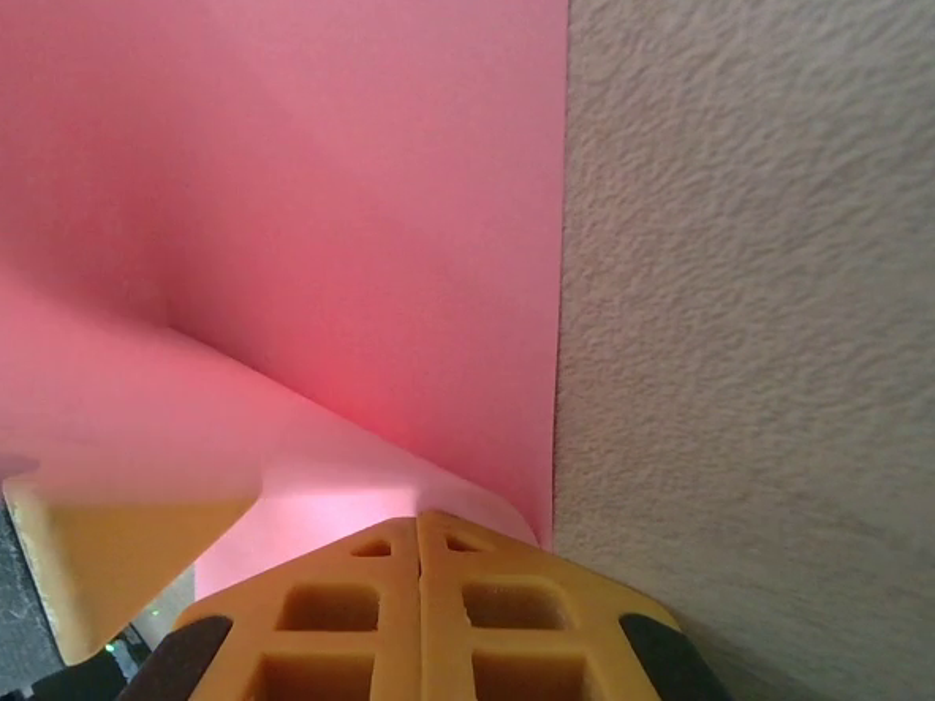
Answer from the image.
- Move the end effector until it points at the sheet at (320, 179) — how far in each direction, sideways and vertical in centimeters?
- Move 1.3 cm to the left and 5.4 cm up to align with the sheet at (320, 179).
